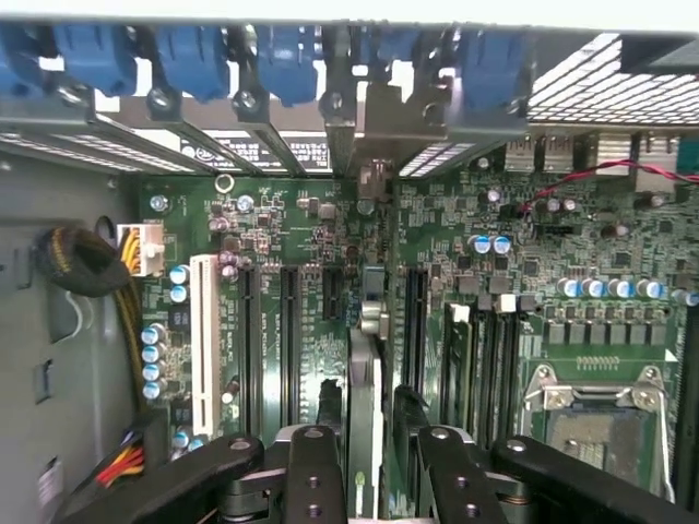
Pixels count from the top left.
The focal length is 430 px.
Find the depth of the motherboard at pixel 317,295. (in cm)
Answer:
approx. 21.4 centimeters
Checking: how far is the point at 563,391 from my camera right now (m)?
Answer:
approx. 0.216 meters
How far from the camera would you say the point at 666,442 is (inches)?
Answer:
approx. 8.7 inches
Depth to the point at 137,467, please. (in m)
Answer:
approx. 0.192 meters
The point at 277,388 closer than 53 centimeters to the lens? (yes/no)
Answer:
yes
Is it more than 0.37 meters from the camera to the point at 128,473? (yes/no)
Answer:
no
